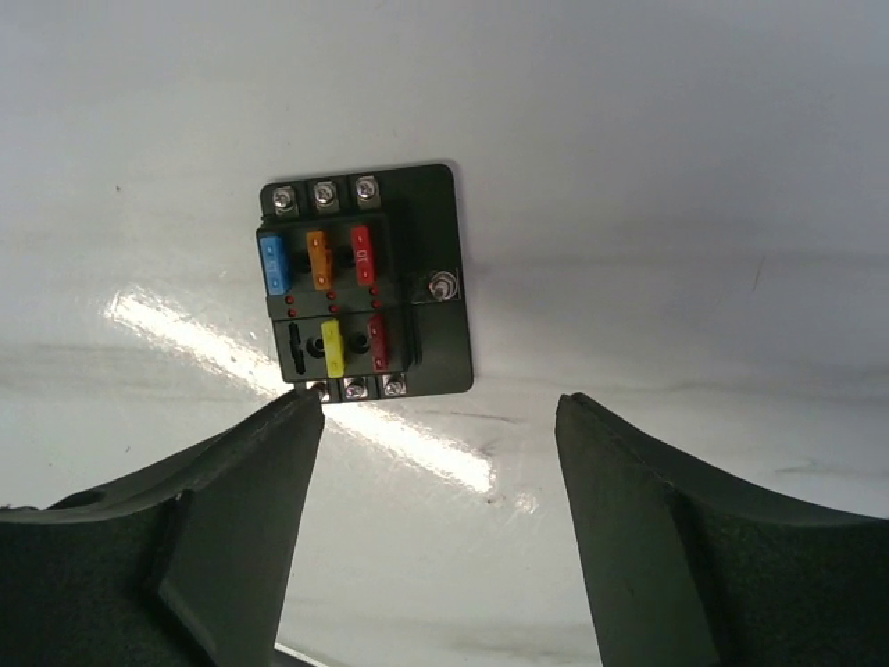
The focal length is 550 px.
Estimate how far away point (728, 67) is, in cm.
18.0
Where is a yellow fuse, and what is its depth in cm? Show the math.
Location: (335, 348)
Edge pixels: (329, 320), (338, 377)
Size in the image = sqrt((338 - 329)**2 + (377 - 320)**2) = 58 px
Actual size ~ 2.0 cm
Depth = focal length * actual size / size in the image = 550 * 2.0 / 58 = 19.0 cm
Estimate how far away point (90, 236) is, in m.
0.21
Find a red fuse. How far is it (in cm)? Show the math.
Location: (363, 246)
Edge pixels: (359, 225), (367, 286)
Size in the image = sqrt((367 - 359)**2 + (286 - 225)**2) = 62 px
Actual size ~ 1.9 cm
Depth = focal length * actual size / size in the image = 550 * 1.9 / 62 = 16.9 cm
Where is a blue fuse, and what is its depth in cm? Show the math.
Location: (272, 250)
Edge pixels: (270, 236), (280, 295)
Size in the image = sqrt((280 - 270)**2 + (295 - 236)**2) = 60 px
Actual size ~ 1.9 cm
Depth = focal length * actual size / size in the image = 550 * 1.9 / 60 = 17.4 cm
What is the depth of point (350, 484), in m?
0.23
